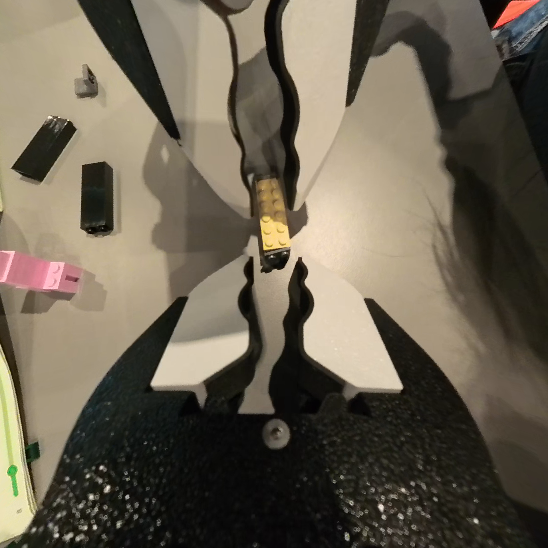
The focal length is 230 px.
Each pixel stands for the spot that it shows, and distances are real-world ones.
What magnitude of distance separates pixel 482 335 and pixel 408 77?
200 millimetres

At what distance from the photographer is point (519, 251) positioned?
148 mm

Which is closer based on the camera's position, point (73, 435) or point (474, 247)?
point (73, 435)

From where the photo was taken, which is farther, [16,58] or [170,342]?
[16,58]

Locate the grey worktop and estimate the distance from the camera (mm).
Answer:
(370, 237), 152 mm

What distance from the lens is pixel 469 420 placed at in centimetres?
5.6

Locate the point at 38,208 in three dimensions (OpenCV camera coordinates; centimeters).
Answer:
(-16.2, -4.5, 15.8)

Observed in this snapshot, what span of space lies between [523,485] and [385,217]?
0.160m

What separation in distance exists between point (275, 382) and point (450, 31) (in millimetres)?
315

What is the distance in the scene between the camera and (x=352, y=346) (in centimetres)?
7.4

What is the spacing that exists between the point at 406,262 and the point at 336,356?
10.6cm

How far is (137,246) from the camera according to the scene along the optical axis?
0.152 meters

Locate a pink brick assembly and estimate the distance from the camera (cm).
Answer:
(41, 271), 13.0 cm

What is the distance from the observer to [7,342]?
137 mm

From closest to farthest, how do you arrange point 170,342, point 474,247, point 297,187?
1. point 170,342
2. point 297,187
3. point 474,247

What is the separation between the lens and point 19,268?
0.119 metres

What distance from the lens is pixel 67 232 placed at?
15.4cm

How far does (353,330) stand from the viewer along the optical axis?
80 millimetres

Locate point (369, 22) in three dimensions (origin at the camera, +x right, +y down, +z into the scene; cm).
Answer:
(3.3, -8.7, 7.9)
